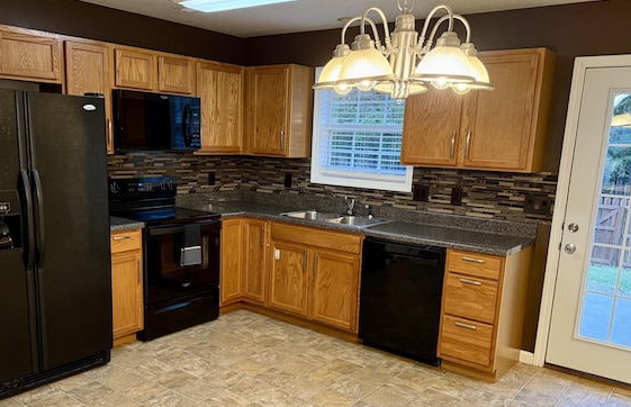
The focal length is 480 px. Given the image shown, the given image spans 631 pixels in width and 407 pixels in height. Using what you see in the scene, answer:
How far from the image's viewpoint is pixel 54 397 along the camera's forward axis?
2.73 meters

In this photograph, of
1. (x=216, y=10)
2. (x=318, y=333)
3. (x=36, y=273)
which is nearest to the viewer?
(x=36, y=273)

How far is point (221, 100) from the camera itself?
166 inches

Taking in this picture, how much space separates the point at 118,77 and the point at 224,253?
1.59 meters

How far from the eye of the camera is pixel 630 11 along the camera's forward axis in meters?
2.99

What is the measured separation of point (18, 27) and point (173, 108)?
3.72 ft

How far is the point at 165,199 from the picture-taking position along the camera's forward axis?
4.10m

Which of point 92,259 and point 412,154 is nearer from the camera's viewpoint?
point 92,259

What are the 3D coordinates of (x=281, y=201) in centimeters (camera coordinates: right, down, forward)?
(-33, -2, 463)

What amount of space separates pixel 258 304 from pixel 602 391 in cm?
257

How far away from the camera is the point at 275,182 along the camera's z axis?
15.4 feet

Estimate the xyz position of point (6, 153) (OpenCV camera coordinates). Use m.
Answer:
(-1.66, -0.27, 2.53)

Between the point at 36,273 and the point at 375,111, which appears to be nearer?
the point at 36,273

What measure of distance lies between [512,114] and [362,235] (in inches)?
50.4

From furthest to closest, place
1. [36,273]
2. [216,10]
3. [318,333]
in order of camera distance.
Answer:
[318,333] → [216,10] → [36,273]

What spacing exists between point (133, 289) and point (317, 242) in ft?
4.55

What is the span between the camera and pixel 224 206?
173 inches

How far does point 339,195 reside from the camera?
14.0 ft

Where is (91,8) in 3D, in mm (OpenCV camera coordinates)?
(-1657, -1443, 3522)

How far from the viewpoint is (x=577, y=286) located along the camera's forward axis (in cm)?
330

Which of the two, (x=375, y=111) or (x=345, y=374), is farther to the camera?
(x=375, y=111)

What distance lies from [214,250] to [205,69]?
1.52 m

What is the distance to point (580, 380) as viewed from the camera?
3.26m
